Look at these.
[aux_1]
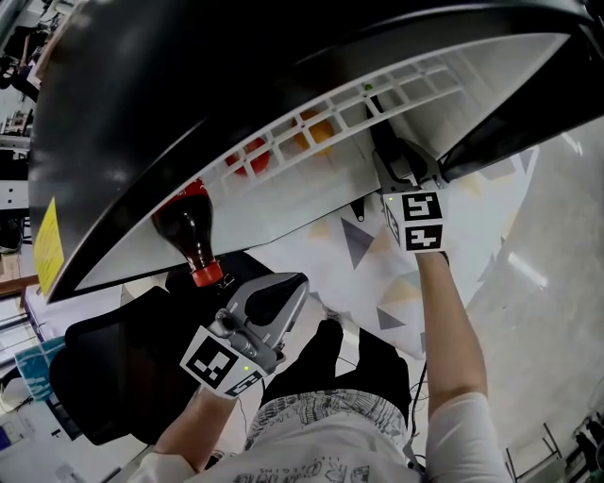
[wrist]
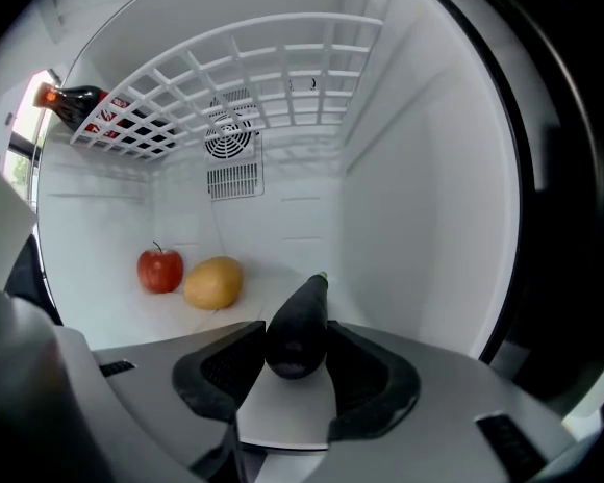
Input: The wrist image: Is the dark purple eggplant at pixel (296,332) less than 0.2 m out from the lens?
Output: yes
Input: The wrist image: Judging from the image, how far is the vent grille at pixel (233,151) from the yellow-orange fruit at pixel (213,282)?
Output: 0.193 m
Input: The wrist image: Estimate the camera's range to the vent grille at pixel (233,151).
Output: 0.211 m
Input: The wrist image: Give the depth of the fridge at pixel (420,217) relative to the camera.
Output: 0.072 m
